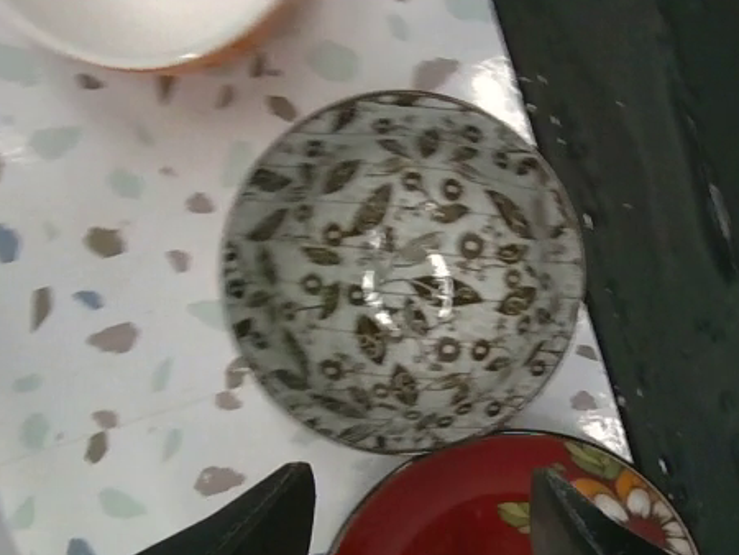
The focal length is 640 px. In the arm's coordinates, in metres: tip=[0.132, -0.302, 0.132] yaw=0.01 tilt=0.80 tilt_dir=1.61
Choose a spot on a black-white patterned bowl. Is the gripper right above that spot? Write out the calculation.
Black-white patterned bowl: pixel (403, 253)
Where the gripper would land: (434, 440)
Gap right in the picture ≈ -0.014 m
Gap up in the picture ≈ 0.067 m
Picture right, in the arm's axes = (cos(yaw), sin(yaw)) = (cos(0.01), sin(0.01)) = (1.000, 0.010)
Picture up, in the arm's axes = (-sin(yaw), cos(yaw)) = (-0.010, 1.000)
Move = gap right × picture right + gap up × picture up = -0.014 × (1.000, 0.010) + 0.067 × (-0.010, 1.000) = (-0.015, 0.067) m
New position = tip + move = (0.132, -0.302) + (-0.015, 0.067) = (0.117, -0.235) m
Distance to move = √((-0.015)² + 0.067²) = 0.069 m
Lined up (within 0.02 m)? 0.069 ≥ 0.02, so no
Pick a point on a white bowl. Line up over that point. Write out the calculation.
White bowl: pixel (140, 23)
Where the gripper would land: (434, 440)
Gap right in the picture ≈ -0.120 m
Gap up in the picture ≈ 0.159 m
Picture right, in the arm's axes = (cos(yaw), sin(yaw)) = (cos(0.01), sin(0.01)) = (1.000, 0.010)
Picture up, in the arm's axes = (-sin(yaw), cos(yaw)) = (-0.010, 1.000)
Move = gap right × picture right + gap up × picture up = -0.120 × (1.000, 0.010) + 0.159 × (-0.010, 1.000) = (-0.122, 0.158) m
New position = tip + move = (0.132, -0.302) + (-0.122, 0.158) = (0.010, -0.144) m
Distance to move = √((-0.122)² + 0.158²) = 0.200 m
Lined up before moving (within 0.02 m)? 0.200 ≥ 0.02, so no
